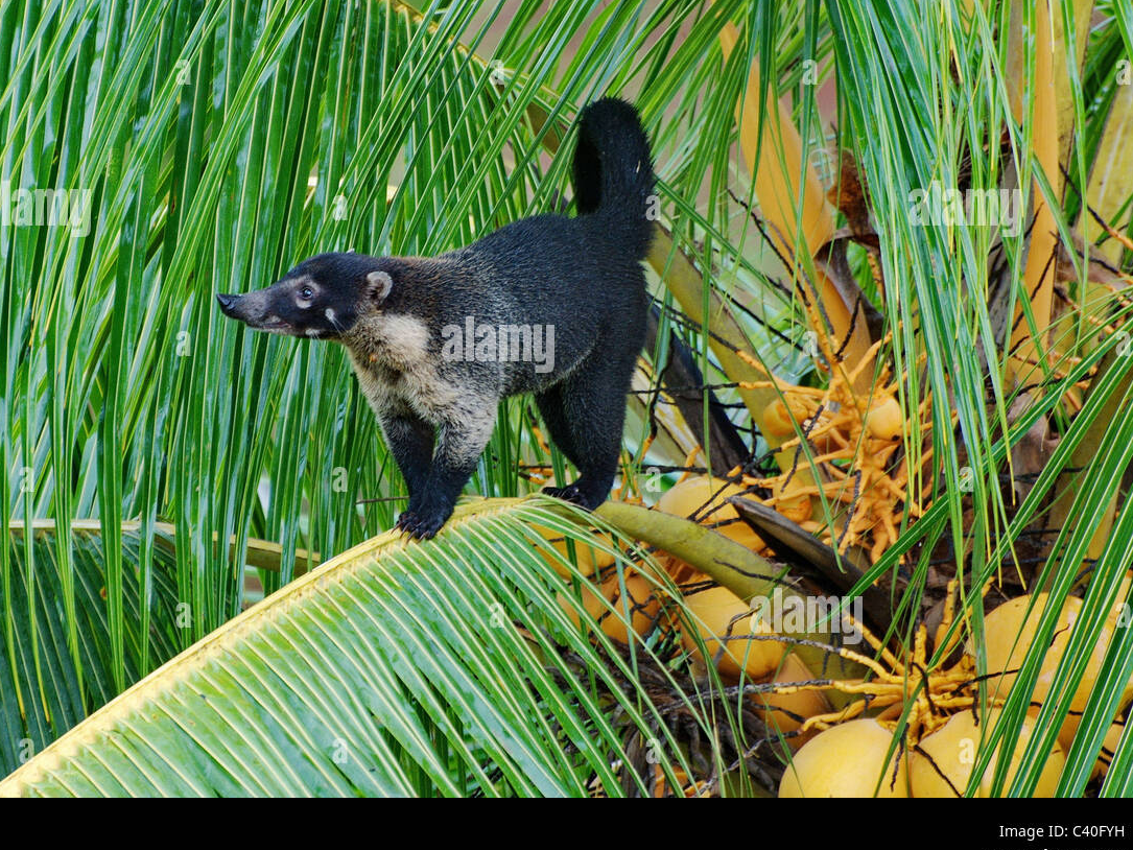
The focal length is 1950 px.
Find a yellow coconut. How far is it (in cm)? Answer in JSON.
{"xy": [1017, 643], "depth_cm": 215.7}
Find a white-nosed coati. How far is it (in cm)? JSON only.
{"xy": [494, 313], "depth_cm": 249.2}
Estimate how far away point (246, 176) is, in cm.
222.1
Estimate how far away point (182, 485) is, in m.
2.18
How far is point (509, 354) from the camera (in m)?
2.53
